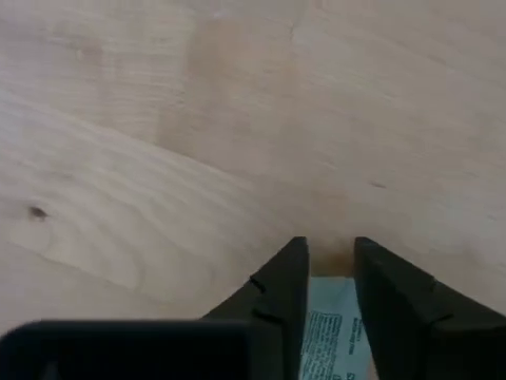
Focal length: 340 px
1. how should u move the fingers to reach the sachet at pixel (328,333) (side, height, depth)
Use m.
0.001 metres left, 0.022 metres down, 0.012 metres back
